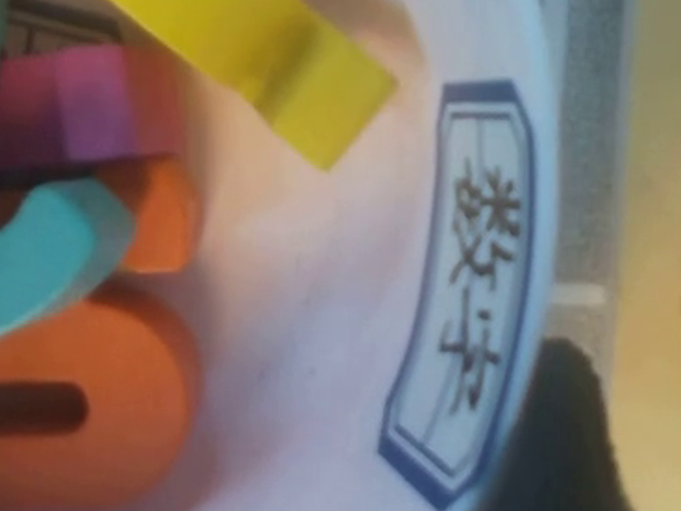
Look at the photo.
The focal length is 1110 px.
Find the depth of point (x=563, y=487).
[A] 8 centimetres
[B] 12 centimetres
[A]
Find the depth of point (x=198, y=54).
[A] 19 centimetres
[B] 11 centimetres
[B]
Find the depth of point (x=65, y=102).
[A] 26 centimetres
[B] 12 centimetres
[B]
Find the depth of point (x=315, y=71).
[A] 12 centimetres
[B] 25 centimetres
[A]
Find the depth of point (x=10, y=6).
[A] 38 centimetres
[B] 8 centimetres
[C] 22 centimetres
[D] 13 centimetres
[D]
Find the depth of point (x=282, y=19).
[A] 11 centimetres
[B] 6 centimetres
[A]
